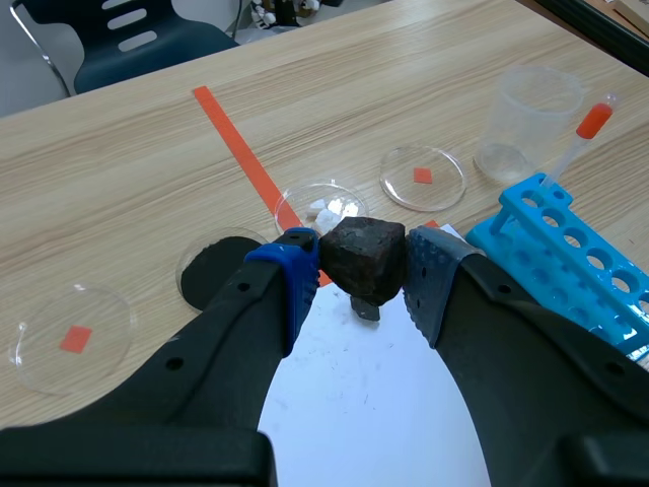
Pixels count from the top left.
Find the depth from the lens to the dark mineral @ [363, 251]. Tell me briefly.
13.4 cm or so.

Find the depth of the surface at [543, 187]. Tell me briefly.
32.2 cm or so.

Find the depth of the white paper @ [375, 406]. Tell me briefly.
29.7 cm or so.

